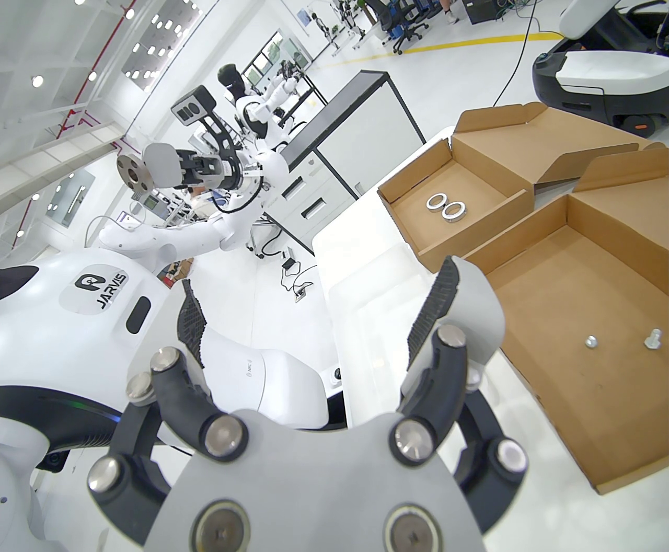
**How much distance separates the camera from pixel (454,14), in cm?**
320.6 centimetres

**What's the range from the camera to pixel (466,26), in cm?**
284.3 centimetres

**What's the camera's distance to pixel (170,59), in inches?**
180.1 inches

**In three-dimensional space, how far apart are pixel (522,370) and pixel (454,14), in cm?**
496.4 centimetres

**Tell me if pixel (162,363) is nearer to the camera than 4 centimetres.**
No

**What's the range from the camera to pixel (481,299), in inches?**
3.1 inches

